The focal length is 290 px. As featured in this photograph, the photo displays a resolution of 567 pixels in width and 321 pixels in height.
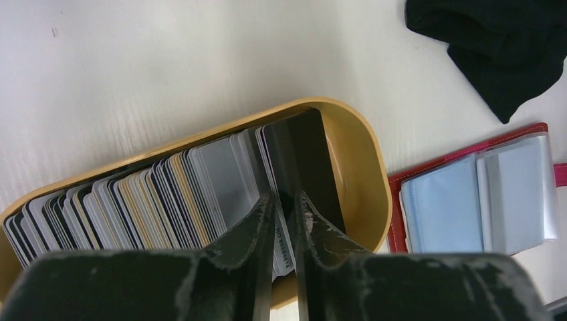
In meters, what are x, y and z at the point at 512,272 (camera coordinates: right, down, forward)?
(0.026, 0.013, 0.033)

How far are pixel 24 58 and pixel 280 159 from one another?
0.141 m

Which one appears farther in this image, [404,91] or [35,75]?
[404,91]

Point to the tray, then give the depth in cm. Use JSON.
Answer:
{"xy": [364, 157], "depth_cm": 16.7}

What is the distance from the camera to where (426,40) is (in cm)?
20.3

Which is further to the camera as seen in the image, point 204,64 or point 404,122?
point 404,122

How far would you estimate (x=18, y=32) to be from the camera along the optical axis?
0.145 meters

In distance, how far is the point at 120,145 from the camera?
0.163 meters

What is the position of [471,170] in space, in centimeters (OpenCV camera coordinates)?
(13.7, 0.7, 21.5)

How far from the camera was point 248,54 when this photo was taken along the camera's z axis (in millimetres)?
174

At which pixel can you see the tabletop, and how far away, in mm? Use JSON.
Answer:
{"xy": [167, 60], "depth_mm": 164}

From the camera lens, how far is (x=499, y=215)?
0.228m

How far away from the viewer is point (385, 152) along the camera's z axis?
207 mm

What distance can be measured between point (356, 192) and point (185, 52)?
0.133m

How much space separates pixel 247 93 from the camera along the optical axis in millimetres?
177

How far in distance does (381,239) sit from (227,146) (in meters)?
0.100

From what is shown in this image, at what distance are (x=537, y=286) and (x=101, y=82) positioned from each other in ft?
1.265

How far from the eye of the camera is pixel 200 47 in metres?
0.167

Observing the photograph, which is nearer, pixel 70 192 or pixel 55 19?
pixel 70 192
